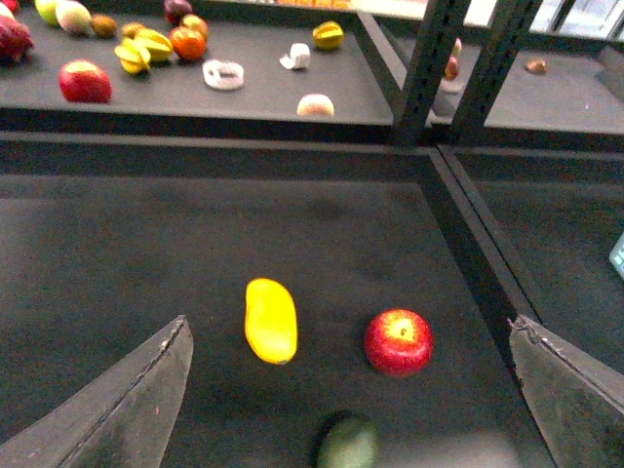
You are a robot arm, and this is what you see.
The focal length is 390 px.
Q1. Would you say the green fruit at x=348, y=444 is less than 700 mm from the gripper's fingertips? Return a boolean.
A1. true

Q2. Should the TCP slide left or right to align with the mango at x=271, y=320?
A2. left

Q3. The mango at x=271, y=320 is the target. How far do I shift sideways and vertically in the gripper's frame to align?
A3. 5.7 cm to the left; 24.2 cm down

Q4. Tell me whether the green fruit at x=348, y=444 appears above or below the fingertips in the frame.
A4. below

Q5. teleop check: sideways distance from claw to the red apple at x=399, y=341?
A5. 9.1 cm to the right

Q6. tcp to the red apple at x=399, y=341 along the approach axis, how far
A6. 25.0 cm

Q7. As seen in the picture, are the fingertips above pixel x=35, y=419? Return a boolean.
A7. true

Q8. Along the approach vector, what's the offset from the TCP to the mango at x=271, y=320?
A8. 27.2 cm

